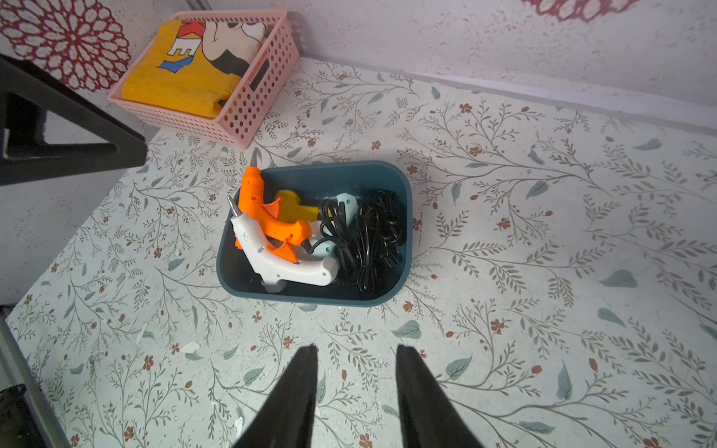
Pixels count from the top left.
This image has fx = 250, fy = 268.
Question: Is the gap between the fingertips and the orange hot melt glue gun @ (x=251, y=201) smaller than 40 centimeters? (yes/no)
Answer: Yes

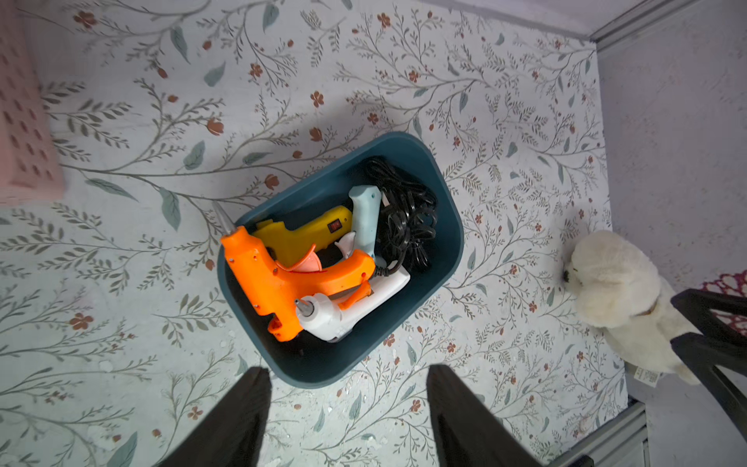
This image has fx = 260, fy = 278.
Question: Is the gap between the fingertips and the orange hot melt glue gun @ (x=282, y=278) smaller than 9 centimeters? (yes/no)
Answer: No

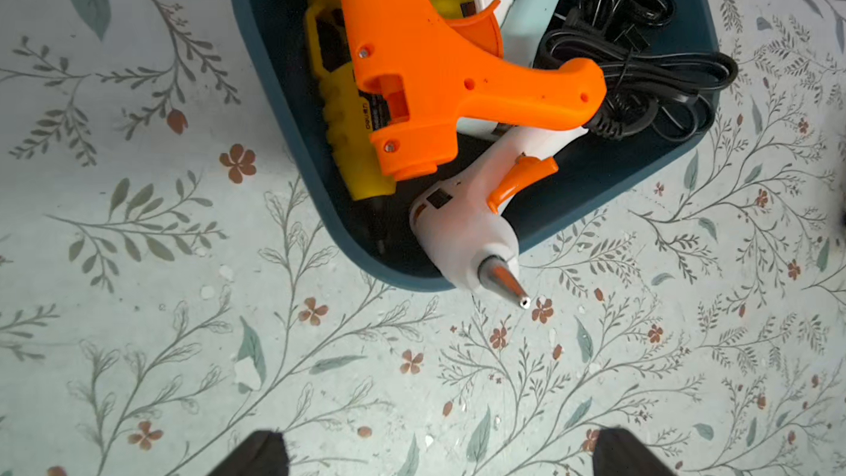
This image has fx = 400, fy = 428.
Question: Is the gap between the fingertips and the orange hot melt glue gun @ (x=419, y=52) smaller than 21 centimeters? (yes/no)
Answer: Yes

